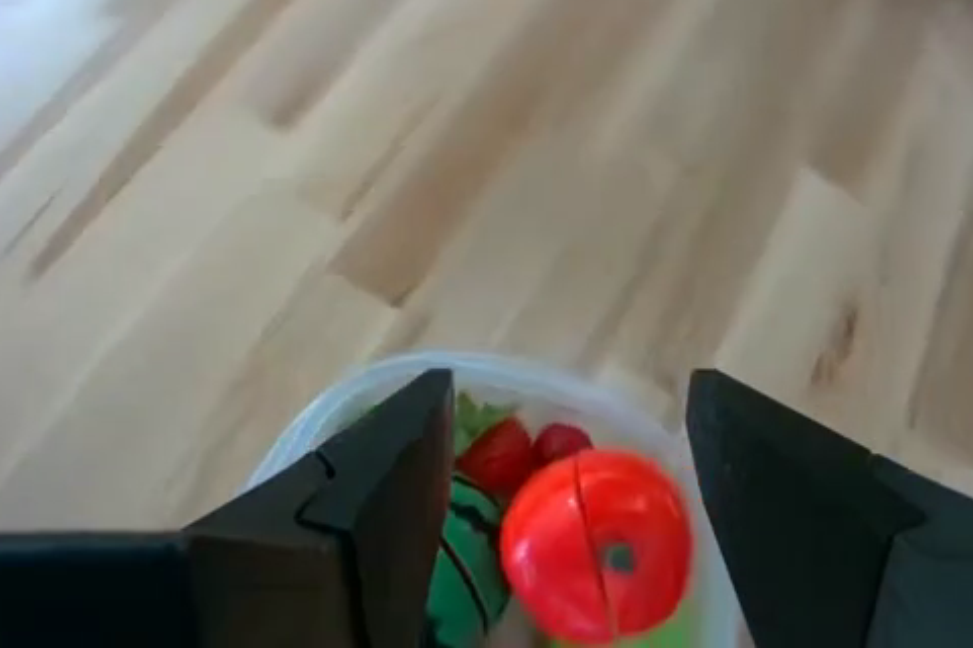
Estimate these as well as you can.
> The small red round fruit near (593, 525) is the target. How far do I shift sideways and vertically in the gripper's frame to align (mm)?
Right 9 millimetres, down 72 millimetres
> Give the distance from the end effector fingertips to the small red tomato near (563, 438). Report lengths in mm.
Around 138 millimetres
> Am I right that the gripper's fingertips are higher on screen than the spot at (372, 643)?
Yes
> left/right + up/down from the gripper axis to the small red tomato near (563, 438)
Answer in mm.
Right 4 millimetres, down 79 millimetres
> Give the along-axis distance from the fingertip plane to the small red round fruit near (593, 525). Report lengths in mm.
Around 56 millimetres
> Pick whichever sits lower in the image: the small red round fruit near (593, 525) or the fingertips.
The small red round fruit near (593, 525)
